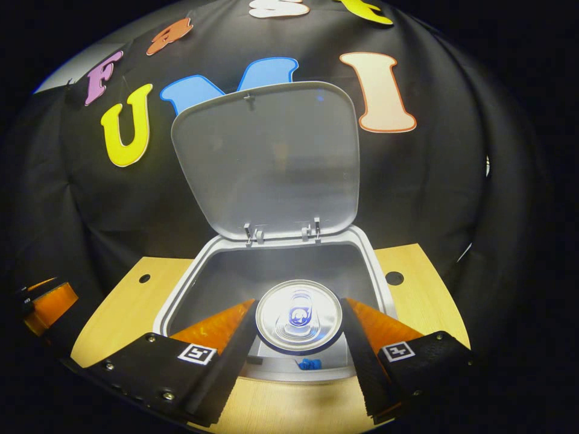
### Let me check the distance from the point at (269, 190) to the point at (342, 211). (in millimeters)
91 millimeters.

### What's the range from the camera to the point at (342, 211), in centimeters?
22.7 centimeters.

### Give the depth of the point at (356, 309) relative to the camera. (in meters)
0.118 meters.

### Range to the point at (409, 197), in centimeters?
50.2 centimeters.

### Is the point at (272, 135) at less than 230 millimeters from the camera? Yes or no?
Yes.

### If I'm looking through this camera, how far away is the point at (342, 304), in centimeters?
12.9 centimeters.

